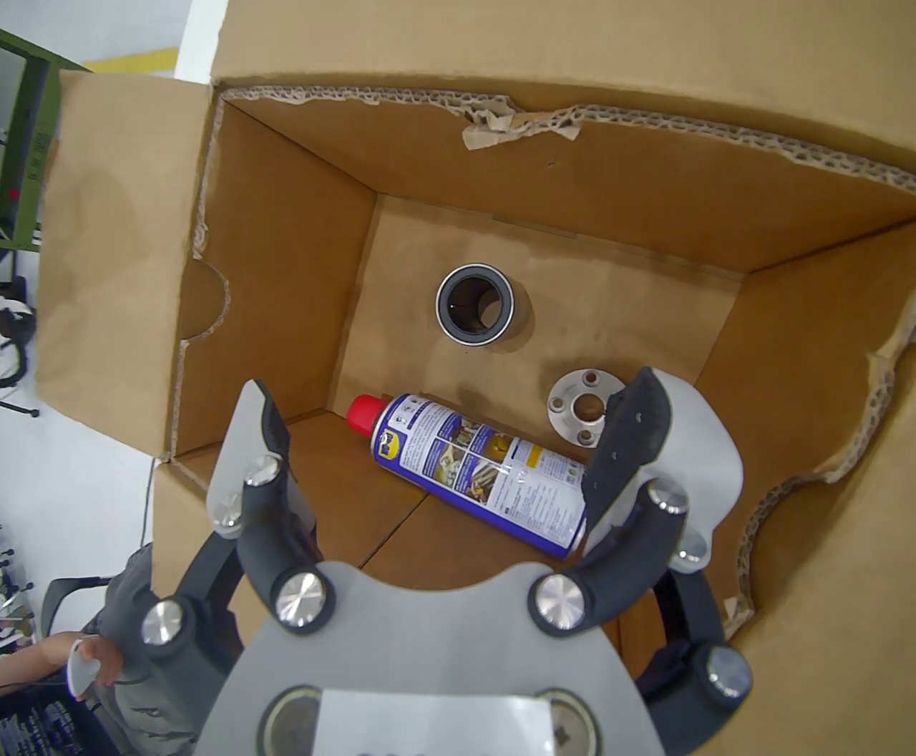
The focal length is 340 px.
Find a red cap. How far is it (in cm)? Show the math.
Position in the image: (366, 414)
Endpoints: (355, 429), (373, 397)
Span in the image = √((373 - 355)² + (429 - 397)²) = 37 px
True span ≈ 3.0 cm
Depth = focal length × true span / span in the image = 340 × 3.0 / 37 = 27.6 cm
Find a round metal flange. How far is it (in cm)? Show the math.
Position in the image: (574, 407)
Endpoints: (563, 439), (595, 369)
Span in the image = √((595 - 563)² + (439 - 369)²) = 77 px
True span ≈ 5.5 cm
Depth = focal length × true span / span in the image = 340 × 5.5 / 77 = 24.3 cm
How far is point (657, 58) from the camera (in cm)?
9.2
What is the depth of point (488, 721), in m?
0.044
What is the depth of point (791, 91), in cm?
8.1
